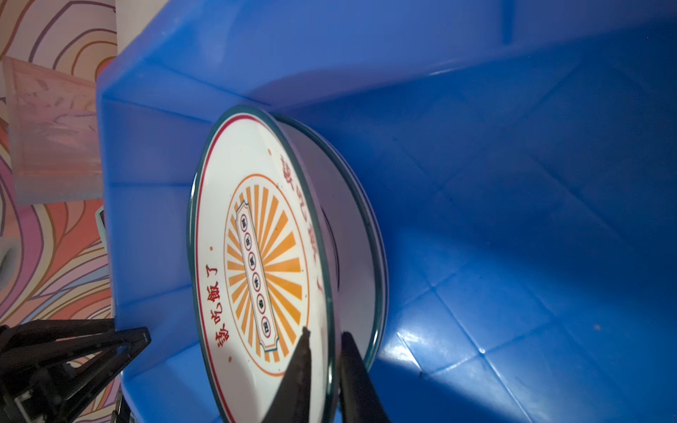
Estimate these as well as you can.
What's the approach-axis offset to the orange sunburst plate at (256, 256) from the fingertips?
Around 68 millimetres.
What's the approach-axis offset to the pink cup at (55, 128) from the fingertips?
Around 133 millimetres.
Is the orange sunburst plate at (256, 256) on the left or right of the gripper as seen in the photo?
Left.
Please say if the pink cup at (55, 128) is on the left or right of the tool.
Left.
